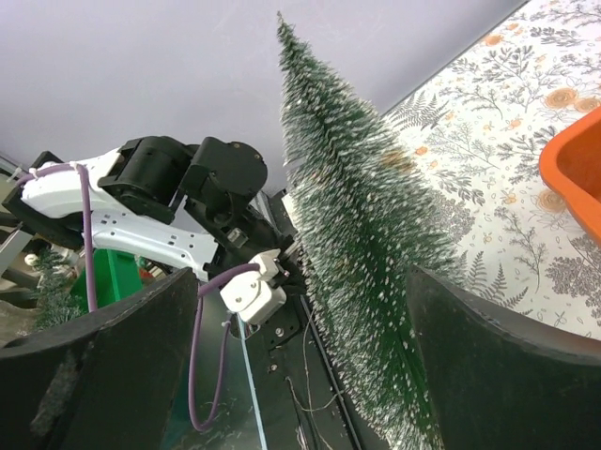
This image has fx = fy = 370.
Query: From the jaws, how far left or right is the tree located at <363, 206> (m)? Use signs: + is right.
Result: 0.037
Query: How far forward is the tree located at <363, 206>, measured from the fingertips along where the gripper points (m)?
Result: 0.069
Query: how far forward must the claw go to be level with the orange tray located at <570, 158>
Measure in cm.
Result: 22.4
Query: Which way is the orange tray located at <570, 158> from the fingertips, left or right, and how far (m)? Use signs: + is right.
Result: 0.286
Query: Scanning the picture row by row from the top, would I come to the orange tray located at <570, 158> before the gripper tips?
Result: yes
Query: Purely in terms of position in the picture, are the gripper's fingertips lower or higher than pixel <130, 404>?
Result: higher
